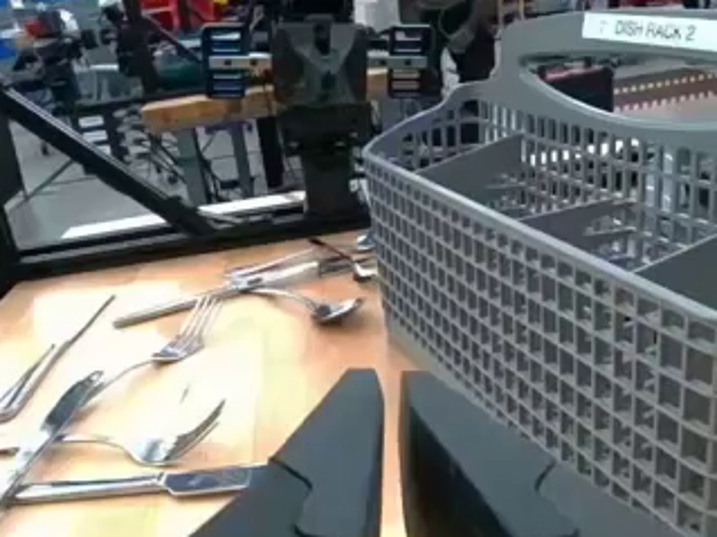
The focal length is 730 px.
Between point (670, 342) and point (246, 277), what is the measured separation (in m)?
0.444

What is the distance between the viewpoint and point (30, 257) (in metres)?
0.754

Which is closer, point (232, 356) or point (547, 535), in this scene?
point (547, 535)

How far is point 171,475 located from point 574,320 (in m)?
0.234

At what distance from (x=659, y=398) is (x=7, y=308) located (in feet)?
1.949

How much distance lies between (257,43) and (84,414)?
0.330 metres

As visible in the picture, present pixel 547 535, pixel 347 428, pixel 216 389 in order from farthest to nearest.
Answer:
pixel 216 389, pixel 347 428, pixel 547 535

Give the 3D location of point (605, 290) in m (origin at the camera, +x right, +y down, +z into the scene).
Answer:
(0.089, 0.008, 0.269)

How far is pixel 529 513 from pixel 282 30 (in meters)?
0.544

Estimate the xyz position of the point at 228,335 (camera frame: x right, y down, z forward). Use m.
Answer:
(-0.100, 0.051, 0.547)

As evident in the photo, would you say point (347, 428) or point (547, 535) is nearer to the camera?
point (547, 535)

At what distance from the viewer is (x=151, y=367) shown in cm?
51.3

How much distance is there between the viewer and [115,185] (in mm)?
753

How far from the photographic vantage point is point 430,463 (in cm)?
8.7

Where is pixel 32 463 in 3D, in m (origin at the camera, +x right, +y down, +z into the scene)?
(-0.193, 0.115, 0.416)

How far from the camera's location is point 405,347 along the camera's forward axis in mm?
477

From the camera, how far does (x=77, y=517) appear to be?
37.4cm

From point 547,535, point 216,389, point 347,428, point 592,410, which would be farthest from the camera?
point 216,389

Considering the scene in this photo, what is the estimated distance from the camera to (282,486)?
0.224ft

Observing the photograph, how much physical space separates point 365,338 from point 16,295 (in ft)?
1.258

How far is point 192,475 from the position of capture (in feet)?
1.280

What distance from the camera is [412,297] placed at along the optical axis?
0.443 meters

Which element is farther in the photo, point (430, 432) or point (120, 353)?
point (120, 353)
